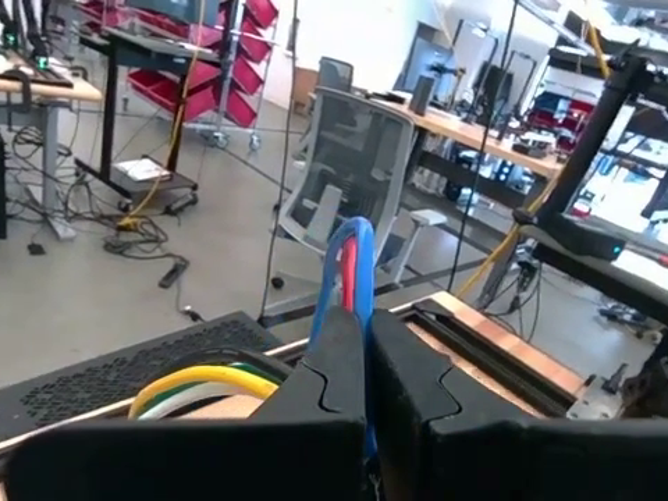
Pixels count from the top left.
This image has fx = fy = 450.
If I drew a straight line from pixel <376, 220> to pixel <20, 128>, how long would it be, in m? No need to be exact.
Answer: about 1.82 metres
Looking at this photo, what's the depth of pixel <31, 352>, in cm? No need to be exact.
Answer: about 158 centimetres
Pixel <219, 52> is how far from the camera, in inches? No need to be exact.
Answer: about 127 inches
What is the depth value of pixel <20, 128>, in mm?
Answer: about 2172 millimetres
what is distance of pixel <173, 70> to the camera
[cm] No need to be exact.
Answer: about 263 centimetres
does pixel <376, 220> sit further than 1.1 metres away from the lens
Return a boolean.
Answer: true
